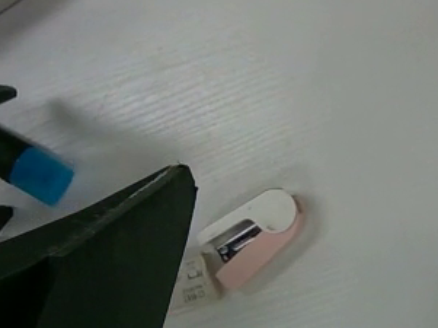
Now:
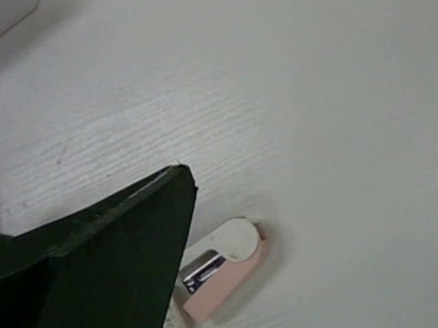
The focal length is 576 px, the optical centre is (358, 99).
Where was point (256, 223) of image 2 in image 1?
[294, 196]
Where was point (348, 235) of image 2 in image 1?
[386, 214]
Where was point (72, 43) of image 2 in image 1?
out of view
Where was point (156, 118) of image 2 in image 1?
[195, 81]
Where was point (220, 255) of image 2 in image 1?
[256, 225]
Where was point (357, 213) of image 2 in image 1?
[396, 192]
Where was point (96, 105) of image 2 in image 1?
[135, 64]
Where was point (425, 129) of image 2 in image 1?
out of view
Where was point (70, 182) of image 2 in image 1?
[105, 141]
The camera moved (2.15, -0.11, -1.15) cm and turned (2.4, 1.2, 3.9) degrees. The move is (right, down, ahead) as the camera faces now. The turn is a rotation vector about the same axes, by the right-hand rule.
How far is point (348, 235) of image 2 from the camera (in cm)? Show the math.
Same point in image 1: (386, 214)
Lens distortion: small
Without the rotation = (386, 214) rotated by (-2.4, -1.2, -3.9) degrees = (383, 237)
Shift in x = 383 - 348 = 35 px
Pixels from centre = 383 - 358 = 25 px
Depth = (focal length * move right - pixels from centre * move ahead) / shift = (576 * 2.15 - 25 * (-1.15)) / 35 = (1238.4 - (-28.75)) / 35 = 1267.15 / 35 = 36.2 cm
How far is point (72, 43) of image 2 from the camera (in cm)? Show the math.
Same point in image 1: out of view, so can't triangulate
Depth ≈ 40.4 cm
